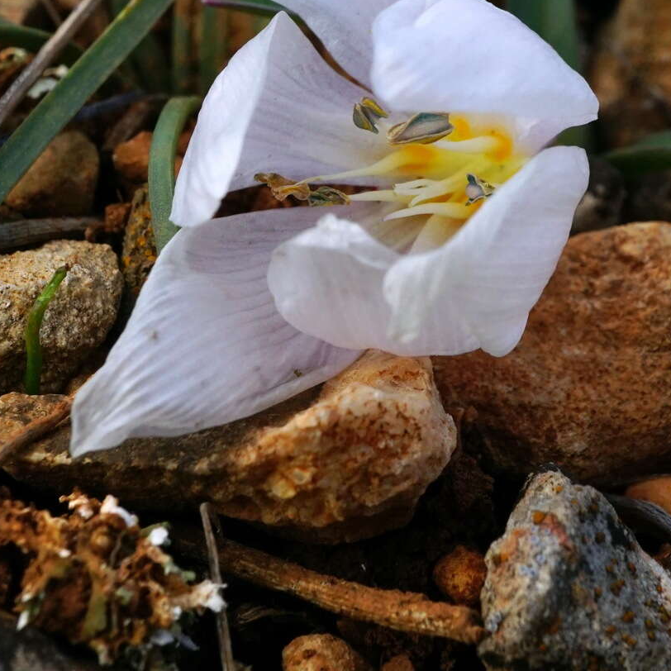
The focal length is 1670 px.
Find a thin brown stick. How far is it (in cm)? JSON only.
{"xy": [342, 593], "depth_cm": 11.0}
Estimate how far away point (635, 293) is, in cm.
12.7
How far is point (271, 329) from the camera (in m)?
0.11
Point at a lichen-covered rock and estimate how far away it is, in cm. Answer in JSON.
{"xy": [270, 456], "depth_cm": 10.8}
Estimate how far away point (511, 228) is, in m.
0.11
